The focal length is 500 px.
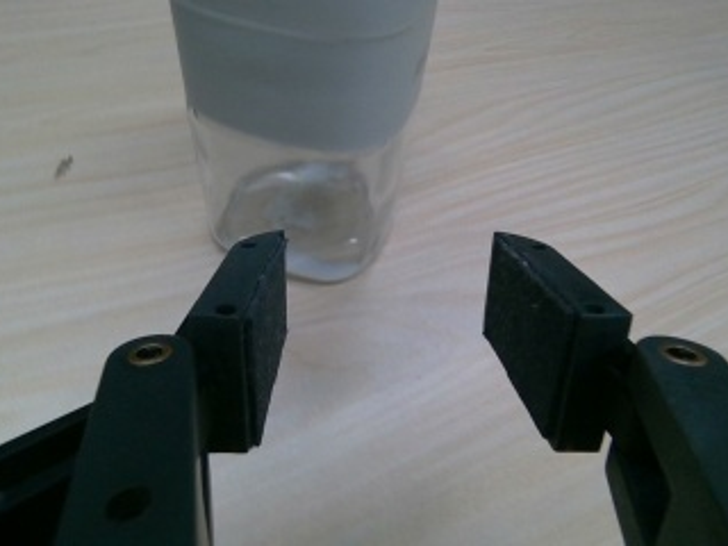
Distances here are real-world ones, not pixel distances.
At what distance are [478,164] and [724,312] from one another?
0.132m

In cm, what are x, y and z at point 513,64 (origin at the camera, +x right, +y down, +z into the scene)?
(10.2, -14.3, 34.0)

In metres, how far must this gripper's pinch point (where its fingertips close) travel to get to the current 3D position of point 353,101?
0.064

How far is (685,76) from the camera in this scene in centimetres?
35.8

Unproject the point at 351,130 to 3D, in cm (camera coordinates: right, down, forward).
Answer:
(-0.4, -4.4, 15.4)

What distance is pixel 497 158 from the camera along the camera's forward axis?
27.0 centimetres

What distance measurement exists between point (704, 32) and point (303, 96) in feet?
1.406

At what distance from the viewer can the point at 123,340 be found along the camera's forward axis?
0.179m

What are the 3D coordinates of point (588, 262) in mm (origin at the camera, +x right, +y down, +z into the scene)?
(103, -5, 228)

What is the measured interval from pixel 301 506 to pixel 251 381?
9.0cm

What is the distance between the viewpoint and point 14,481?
0.063m

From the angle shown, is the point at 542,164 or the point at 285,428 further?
the point at 542,164

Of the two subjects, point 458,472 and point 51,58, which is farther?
point 51,58

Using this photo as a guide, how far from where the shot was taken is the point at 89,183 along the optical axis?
8.91 inches

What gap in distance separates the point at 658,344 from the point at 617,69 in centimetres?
34.5

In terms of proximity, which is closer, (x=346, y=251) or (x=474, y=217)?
(x=346, y=251)

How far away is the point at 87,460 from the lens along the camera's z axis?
5.3 cm

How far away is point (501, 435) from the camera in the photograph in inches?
6.78

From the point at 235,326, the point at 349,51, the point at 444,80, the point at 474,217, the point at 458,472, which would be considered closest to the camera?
the point at 235,326

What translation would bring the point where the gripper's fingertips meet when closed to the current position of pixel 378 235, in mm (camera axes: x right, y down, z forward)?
(-2, -18, 97)

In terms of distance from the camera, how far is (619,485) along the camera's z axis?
7.3cm

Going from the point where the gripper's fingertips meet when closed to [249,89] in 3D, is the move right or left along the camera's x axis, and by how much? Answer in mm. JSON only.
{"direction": "left", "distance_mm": 42}

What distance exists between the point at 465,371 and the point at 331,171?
0.291ft

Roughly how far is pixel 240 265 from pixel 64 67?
269 millimetres

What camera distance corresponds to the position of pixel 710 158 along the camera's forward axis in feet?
0.965

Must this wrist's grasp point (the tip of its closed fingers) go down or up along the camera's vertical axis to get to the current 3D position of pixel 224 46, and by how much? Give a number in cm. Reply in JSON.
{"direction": "up", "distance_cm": 6.5}

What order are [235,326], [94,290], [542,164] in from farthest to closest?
[542,164] > [94,290] > [235,326]
